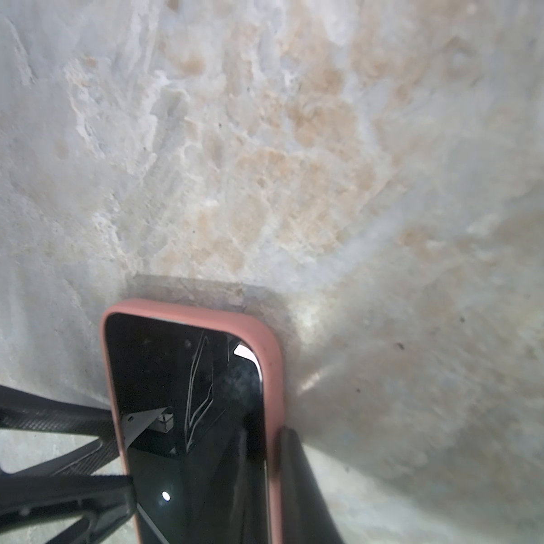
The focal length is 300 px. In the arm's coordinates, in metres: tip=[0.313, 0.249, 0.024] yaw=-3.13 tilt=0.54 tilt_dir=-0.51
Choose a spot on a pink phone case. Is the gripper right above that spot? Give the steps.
Pink phone case: at (242, 325)
Going straight down, the gripper lands at: (259, 446)
Error right in the picture ≈ -0.007 m
Error up in the picture ≈ 0.035 m
Picture right, in the arm's axes = (cos(yaw), sin(yaw)) = (cos(-3.13), sin(-3.13)) = (-1.000, -0.012)
Picture up, in the arm's axes = (-sin(yaw), cos(yaw)) = (0.012, -1.000)
Move = error right · picture right + error up · picture up = -0.007 · (-1.000, -0.012) + 0.035 · (0.012, -1.000) = (0.007, -0.035) m
Goal = tip + move = (0.313, 0.249) + (0.007, -0.035) = (0.320, 0.214) m
Distance to move = √(0.007² + (-0.035)²) = 0.036 m
Lined up (within 0.02 m)? 0.036 ≥ 0.02, so no
